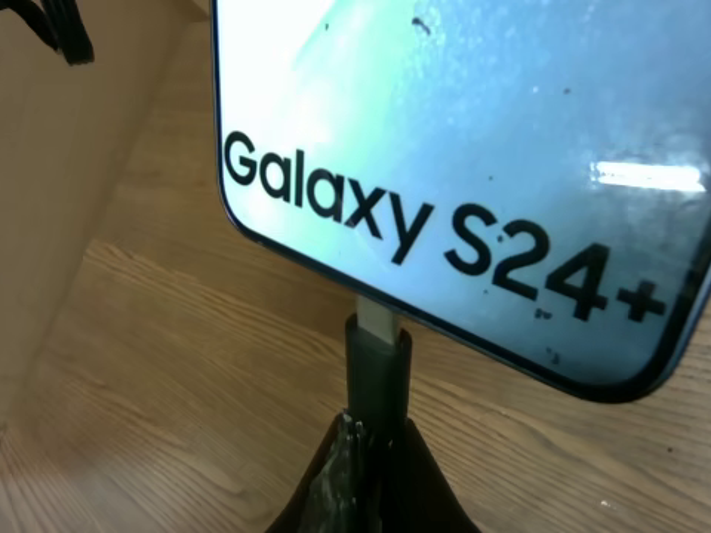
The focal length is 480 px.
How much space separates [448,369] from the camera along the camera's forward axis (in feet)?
1.261

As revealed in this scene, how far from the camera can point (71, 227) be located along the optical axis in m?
0.752

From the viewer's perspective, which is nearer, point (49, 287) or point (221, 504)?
point (221, 504)

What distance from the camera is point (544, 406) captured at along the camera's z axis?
337mm

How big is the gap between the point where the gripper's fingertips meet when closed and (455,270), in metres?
0.049

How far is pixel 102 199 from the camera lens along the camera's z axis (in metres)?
0.774

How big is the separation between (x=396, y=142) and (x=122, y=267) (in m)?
0.710

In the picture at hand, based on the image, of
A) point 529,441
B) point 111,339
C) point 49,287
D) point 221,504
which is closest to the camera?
point 529,441

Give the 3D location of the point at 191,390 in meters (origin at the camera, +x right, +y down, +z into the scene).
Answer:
(-0.178, 0.136, 0.539)

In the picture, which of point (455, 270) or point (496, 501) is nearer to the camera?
point (455, 270)

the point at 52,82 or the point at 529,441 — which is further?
the point at 52,82

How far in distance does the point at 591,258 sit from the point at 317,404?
1.366 feet

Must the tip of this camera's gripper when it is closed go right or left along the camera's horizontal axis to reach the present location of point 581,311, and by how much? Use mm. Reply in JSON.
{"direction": "right", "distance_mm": 20}

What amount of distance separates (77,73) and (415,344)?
2.082 feet

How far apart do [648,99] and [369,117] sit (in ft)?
0.103

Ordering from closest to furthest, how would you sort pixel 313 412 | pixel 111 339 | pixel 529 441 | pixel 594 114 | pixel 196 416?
pixel 594 114
pixel 529 441
pixel 313 412
pixel 196 416
pixel 111 339

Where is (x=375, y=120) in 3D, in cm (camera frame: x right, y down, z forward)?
(0.3, -1.9, 6.1)

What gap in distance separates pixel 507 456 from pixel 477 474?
0.026 meters

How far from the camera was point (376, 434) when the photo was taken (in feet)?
0.269

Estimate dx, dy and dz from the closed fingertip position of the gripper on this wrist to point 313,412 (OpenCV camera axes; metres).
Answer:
(-0.044, 0.099, 0.348)

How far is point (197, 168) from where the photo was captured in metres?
0.659

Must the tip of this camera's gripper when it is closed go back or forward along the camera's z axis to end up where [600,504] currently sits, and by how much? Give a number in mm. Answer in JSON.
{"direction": "forward", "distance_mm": 207}

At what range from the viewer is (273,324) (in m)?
0.499

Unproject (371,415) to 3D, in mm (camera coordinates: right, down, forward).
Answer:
(3, 27, 86)

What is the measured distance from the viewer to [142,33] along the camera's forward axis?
2.475ft

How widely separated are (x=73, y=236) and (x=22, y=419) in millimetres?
274

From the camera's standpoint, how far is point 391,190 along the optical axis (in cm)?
6.2
